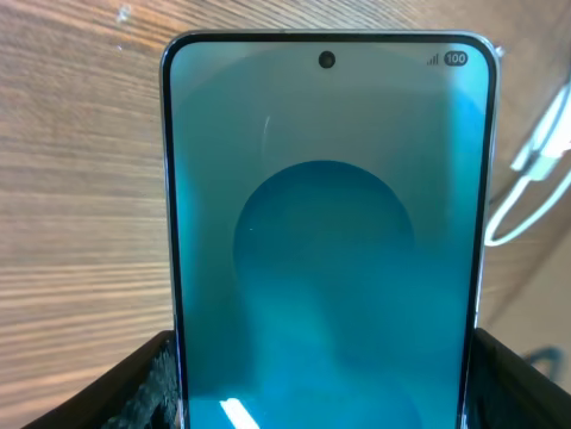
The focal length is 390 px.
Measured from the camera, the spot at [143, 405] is 82 mm away.
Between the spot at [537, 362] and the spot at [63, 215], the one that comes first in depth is the spot at [63, 215].
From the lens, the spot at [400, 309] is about 84 mm away.
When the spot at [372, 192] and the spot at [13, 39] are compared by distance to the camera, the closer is the spot at [372, 192].
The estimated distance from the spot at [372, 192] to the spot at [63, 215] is 178 mm.
